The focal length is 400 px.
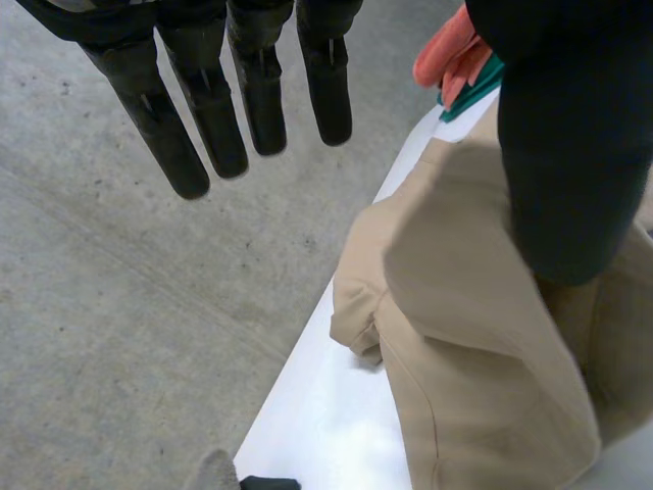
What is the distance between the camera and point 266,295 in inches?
28.23

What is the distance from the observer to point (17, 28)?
0.670 metres

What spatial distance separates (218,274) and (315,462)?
0.393 metres

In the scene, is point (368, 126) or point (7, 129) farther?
point (368, 126)

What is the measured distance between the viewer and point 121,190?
664mm

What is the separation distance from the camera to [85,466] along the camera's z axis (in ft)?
1.767

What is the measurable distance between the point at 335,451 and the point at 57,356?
0.437 meters

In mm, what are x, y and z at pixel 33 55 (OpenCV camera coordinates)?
(-494, -324, 667)

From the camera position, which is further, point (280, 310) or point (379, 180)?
point (379, 180)

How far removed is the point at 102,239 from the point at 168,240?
9.9 cm

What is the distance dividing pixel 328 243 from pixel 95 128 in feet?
1.505

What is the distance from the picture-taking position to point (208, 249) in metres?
0.697

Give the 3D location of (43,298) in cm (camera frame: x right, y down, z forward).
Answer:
(-41.1, 7.2, 57.4)

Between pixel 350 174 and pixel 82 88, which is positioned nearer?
pixel 82 88

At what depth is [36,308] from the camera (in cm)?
56.7

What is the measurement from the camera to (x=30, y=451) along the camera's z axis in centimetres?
51.9

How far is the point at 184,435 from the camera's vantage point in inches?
23.57

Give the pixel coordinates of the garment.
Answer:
[481,347]
